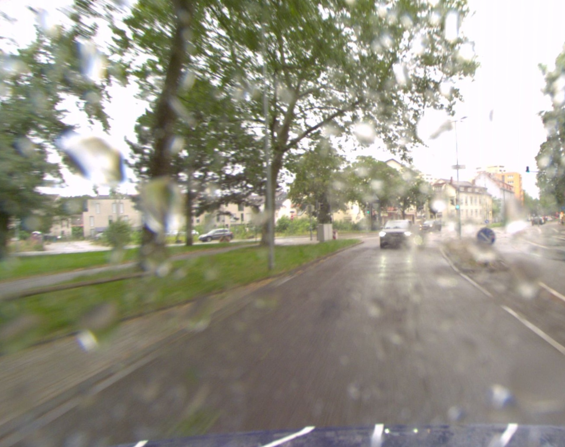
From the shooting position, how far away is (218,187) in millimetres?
33388

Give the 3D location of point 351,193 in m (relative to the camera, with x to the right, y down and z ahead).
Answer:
(10.94, -4.45, 59.24)

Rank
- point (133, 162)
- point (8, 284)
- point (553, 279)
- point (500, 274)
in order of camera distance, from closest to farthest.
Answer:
point (553, 279), point (500, 274), point (8, 284), point (133, 162)

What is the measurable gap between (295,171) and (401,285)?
57.2 feet

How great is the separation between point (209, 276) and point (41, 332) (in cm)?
524

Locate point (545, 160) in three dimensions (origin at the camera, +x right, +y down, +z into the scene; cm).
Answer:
(4769, -1160, 6266)

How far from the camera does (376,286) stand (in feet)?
32.7

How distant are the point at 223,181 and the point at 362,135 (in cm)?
956

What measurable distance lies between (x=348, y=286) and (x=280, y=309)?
2570 mm

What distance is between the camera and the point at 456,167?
2605cm

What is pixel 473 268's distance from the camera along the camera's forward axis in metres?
11.2

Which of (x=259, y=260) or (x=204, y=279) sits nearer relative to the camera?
(x=204, y=279)

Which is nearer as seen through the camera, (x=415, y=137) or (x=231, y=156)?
(x=415, y=137)

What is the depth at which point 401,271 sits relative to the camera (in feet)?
41.3

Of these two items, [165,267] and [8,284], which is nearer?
[165,267]

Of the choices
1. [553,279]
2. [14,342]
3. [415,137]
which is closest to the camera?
[14,342]

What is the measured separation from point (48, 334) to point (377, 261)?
1150 centimetres

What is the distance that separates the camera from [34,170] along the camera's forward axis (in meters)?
31.8

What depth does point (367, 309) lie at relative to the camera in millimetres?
7555

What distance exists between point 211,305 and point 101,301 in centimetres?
226

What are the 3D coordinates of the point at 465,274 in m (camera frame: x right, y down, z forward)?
(5.48, 1.53, 10.85)

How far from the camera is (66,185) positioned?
3984 centimetres

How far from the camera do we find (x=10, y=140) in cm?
3011
